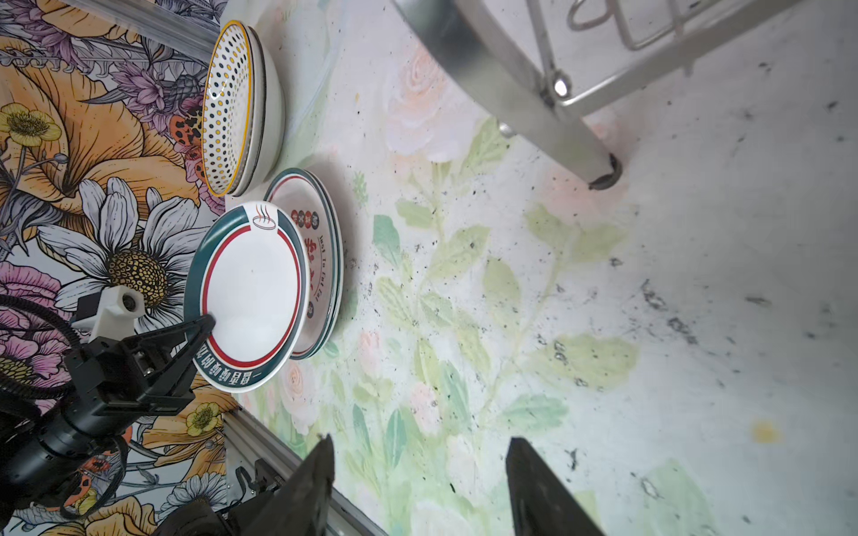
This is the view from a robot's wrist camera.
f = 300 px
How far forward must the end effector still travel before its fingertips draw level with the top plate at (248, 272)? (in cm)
Roughly 24.2 cm.
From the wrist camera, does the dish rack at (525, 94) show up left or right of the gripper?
Right, as far as I can tell.
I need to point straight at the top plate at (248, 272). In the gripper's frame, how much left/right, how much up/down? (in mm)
It's 186 mm to the left and 51 mm down in the gripper's frame.
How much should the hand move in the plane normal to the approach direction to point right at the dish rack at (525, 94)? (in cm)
To center the dish rack at (525, 94) on the tool axis, the gripper moves 3.0 cm to the right and 9.4 cm up.
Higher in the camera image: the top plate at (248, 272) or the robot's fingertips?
The top plate at (248, 272) is higher in the camera image.
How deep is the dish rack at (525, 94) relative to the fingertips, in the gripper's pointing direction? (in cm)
Around 3.3 cm forward.
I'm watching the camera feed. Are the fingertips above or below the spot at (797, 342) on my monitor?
In the picture, the fingertips are below the spot at (797, 342).
